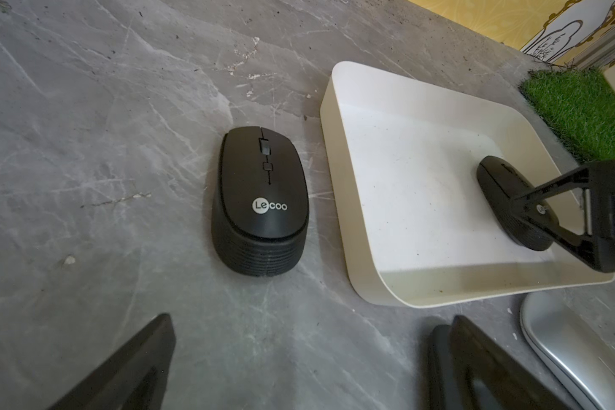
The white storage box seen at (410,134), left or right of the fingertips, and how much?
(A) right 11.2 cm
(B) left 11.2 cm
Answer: A
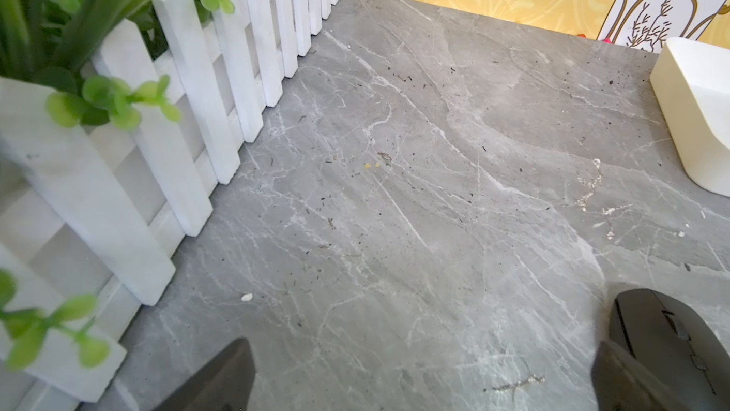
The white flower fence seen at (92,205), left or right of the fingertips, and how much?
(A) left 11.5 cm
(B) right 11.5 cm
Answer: A
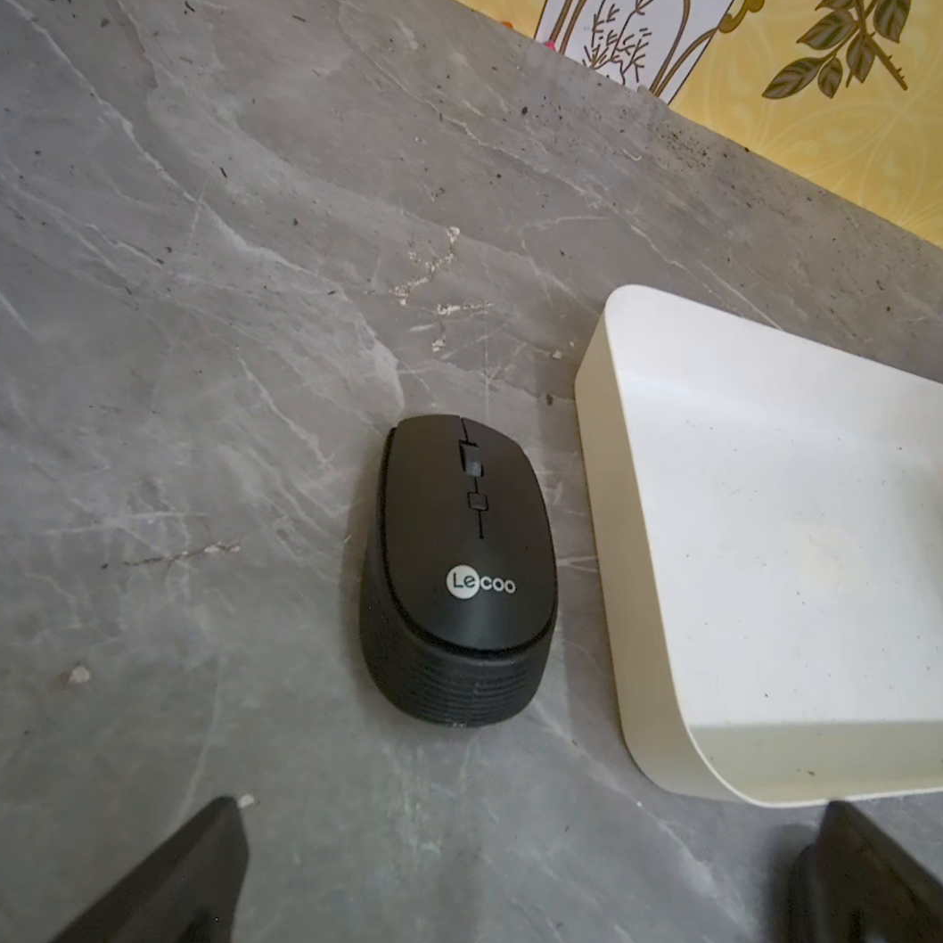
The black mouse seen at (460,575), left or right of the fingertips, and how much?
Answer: left 1.7 cm
